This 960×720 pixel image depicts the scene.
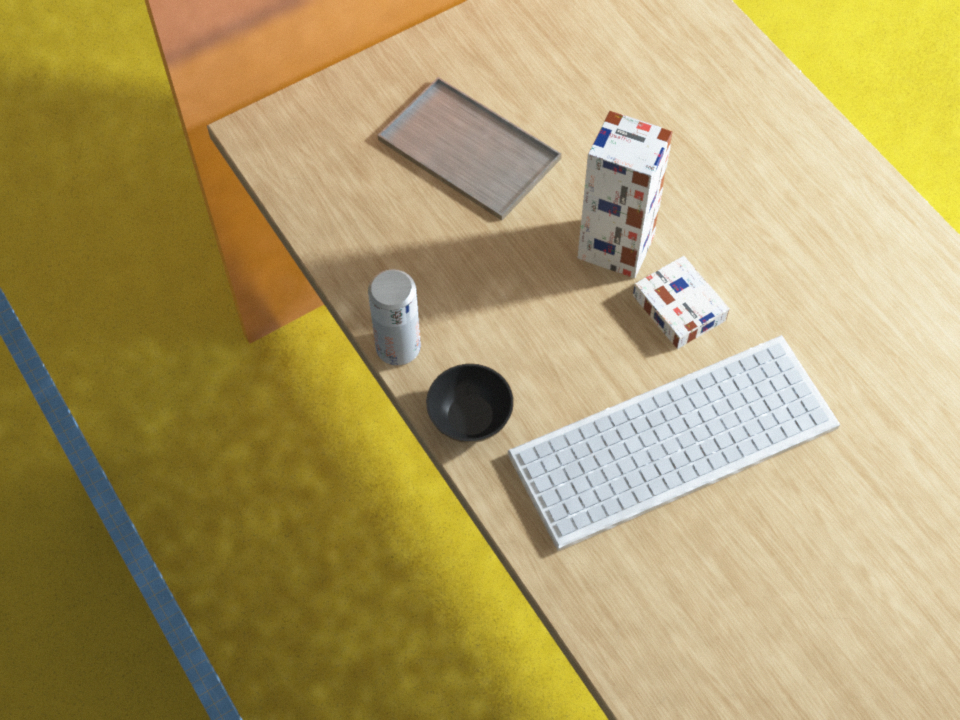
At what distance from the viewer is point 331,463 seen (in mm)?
2351

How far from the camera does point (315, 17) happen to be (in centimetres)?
192.2

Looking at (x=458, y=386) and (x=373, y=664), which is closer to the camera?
(x=458, y=386)

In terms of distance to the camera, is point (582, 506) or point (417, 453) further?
point (417, 453)

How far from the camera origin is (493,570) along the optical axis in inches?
88.92

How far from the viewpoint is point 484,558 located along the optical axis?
7.442 ft

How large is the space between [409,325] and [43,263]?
3.869 ft

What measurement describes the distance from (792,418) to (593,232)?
0.318 m

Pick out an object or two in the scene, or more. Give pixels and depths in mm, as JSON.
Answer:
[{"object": "can", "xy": [394, 317], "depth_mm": 1580}, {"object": "box", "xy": [622, 193], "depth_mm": 1603}]

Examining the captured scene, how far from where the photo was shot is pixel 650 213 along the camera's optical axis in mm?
1656

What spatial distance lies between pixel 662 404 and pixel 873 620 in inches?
12.98

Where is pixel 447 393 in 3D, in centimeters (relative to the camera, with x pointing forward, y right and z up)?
(164.8, -3.8, -3.9)

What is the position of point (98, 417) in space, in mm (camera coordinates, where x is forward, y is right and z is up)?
(2395, -642, -97)

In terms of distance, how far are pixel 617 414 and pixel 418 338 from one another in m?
0.247

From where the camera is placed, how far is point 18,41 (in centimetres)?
280.2

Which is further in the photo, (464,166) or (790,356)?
(464,166)

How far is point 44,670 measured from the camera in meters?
2.183

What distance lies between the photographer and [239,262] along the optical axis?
7.415 feet
